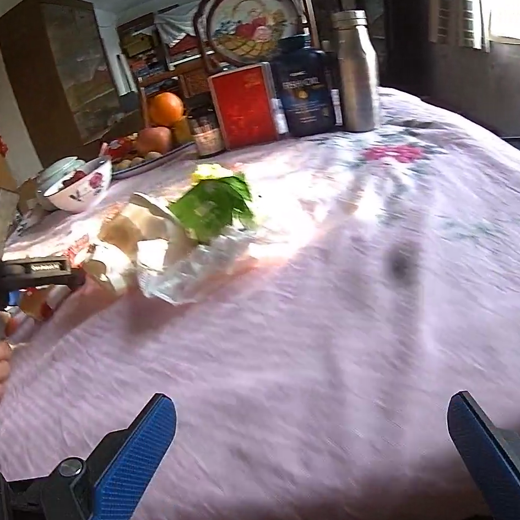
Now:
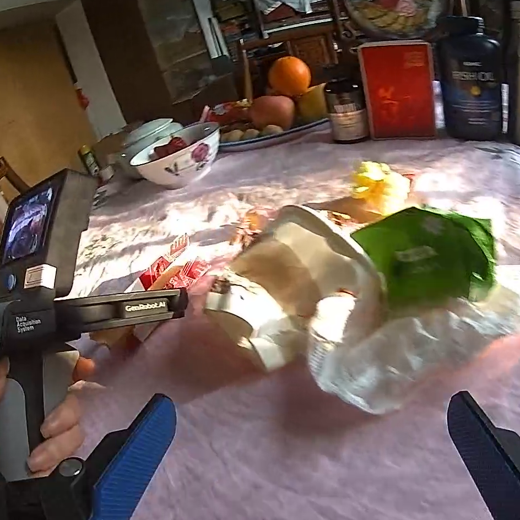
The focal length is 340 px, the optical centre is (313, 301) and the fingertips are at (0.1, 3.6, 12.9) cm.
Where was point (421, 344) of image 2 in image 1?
[200, 256]
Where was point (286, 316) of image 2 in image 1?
[130, 261]
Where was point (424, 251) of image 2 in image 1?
[209, 205]
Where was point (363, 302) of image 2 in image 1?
[173, 244]
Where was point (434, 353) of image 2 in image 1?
[207, 259]
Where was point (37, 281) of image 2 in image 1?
out of view
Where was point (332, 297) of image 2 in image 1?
[149, 240]
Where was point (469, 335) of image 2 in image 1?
[229, 244]
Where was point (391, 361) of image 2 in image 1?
[184, 270]
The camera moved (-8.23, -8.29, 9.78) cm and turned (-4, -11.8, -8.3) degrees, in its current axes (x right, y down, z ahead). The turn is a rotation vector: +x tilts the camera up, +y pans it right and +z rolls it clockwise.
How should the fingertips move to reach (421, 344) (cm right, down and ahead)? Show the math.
In image 1: (200, 256)
Lens distortion: too large to triangulate
Estimated depth ≈ 16.7 cm
Right of the camera ≈ 5.5 cm
Down from the camera ≈ 2.2 cm
From the fingertips = (right, down, depth) - fingertips = (5.5, 2.2, 16.7) - (0.1, 3.6, 12.9) = (5.4, -1.4, 3.8) cm
Between the fingers? no
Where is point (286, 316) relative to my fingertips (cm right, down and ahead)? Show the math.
In image 1: (130, 261)
Lens distortion: too large to triangulate
Estimated depth ≈ 19.3 cm
Right of the camera = (x - centre x) · depth / focal length = (286 - 313) · 19.3 / 340 = -1.5 cm
Down from the camera = (y - centre y) · depth / focal length = (316 - 301) · 19.3 / 340 = 0.9 cm
From the fingertips = (right, down, depth) - fingertips = (-1.5, 0.9, 19.3) - (0.1, 3.6, 12.9) = (-1.6, -2.7, 6.4) cm
Between the fingers? no
